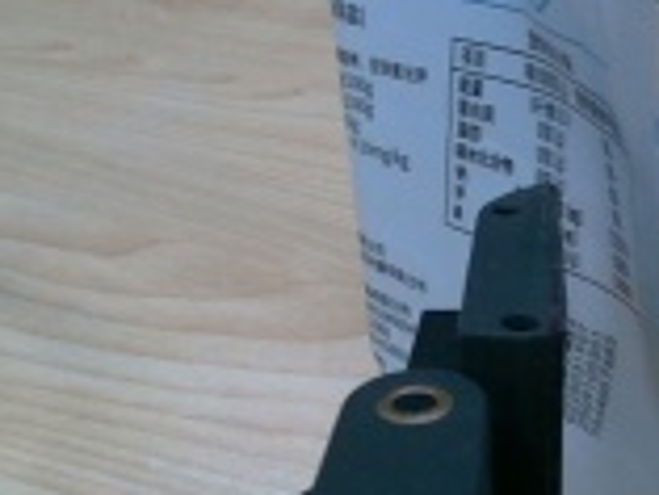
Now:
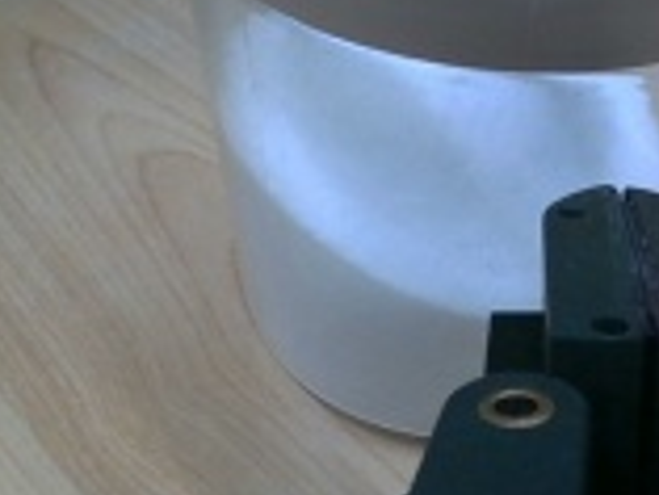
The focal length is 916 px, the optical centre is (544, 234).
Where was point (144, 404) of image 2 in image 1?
out of view
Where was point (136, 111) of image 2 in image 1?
out of view
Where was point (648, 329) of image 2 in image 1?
on the gripper
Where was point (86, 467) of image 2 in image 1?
out of view
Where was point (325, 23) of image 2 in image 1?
out of view
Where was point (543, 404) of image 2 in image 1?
on the gripper
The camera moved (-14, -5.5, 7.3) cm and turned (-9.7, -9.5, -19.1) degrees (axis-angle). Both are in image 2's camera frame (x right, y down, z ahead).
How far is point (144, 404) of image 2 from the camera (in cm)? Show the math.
In image 1: out of view, so can't triangulate
Depth: about 14.3 cm
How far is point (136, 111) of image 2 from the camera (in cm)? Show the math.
In image 1: out of view, so can't triangulate
Depth: about 18.7 cm
